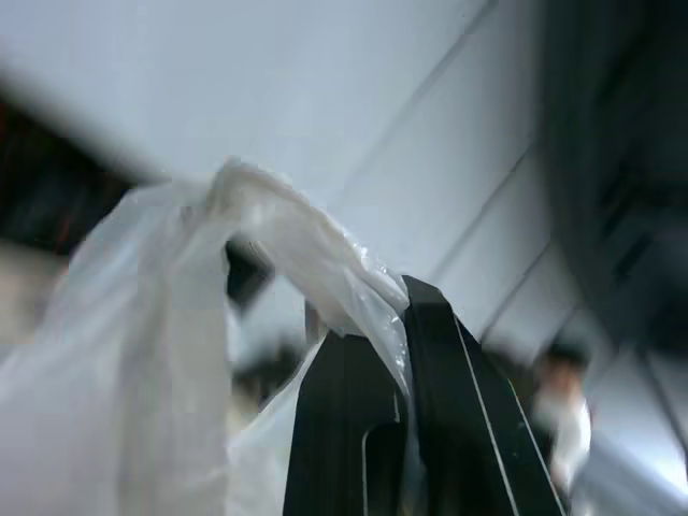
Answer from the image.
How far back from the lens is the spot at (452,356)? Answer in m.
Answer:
About 0.065 m
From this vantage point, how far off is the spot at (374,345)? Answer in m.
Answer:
About 0.067 m
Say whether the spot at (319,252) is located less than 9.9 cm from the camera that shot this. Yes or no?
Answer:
Yes
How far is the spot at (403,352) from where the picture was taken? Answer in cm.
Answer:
About 6.6 cm
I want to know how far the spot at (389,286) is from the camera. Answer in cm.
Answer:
About 7.4 cm
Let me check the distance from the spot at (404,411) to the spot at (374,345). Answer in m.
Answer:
About 0.011 m
